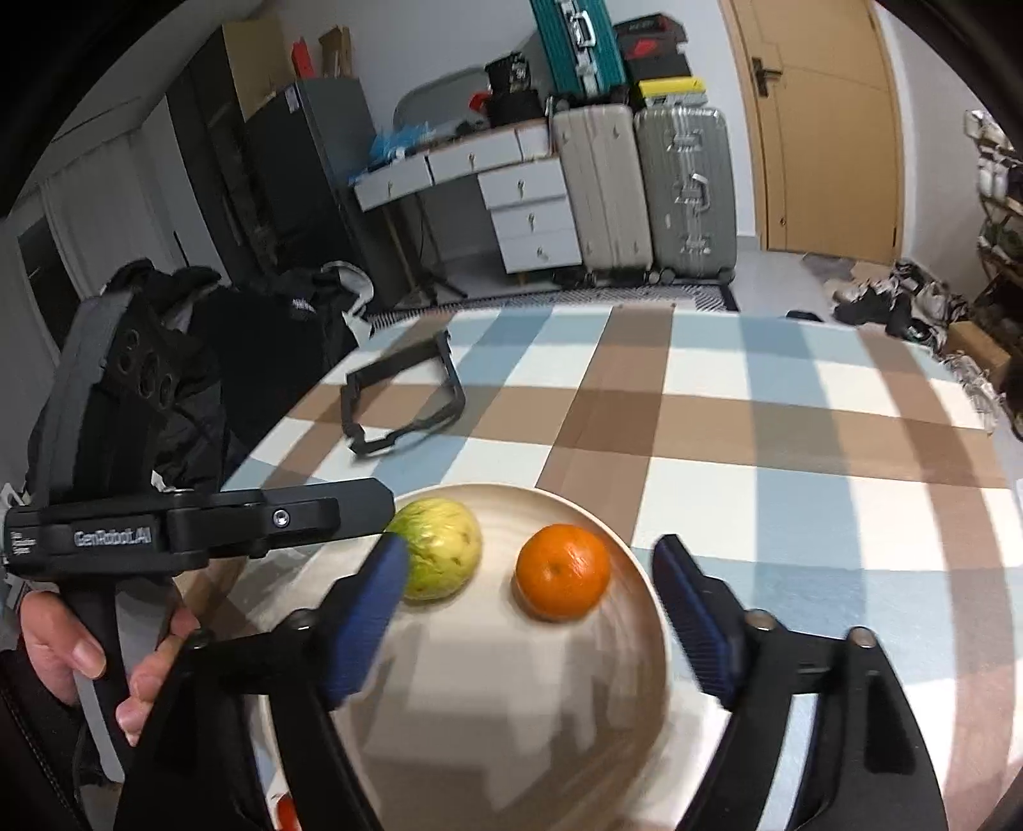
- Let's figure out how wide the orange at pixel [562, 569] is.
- Something like 44 mm.
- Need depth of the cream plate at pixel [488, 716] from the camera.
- Close to 153 mm.
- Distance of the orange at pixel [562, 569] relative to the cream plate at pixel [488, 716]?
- Just about 83 mm.
